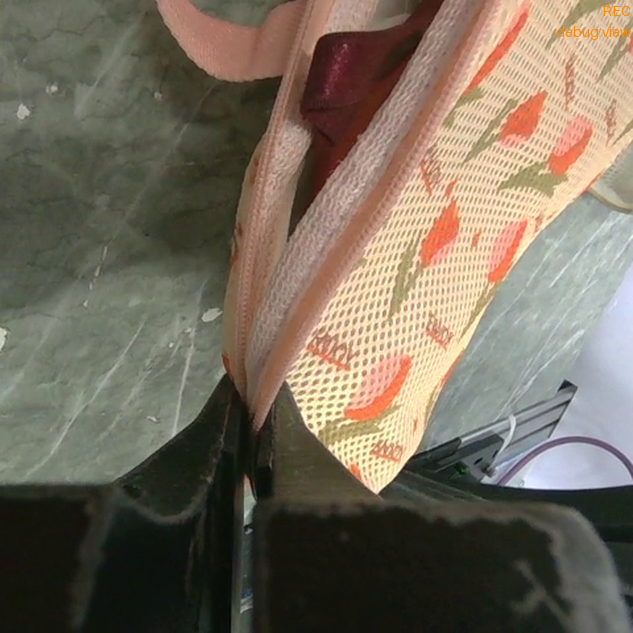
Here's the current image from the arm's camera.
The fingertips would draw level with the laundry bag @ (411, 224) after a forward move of 1.6 inches.
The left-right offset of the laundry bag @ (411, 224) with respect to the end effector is 1.6 inches to the right.
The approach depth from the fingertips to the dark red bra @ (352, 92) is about 1.3 inches.
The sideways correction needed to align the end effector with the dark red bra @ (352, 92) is 0.8 inches to the right.
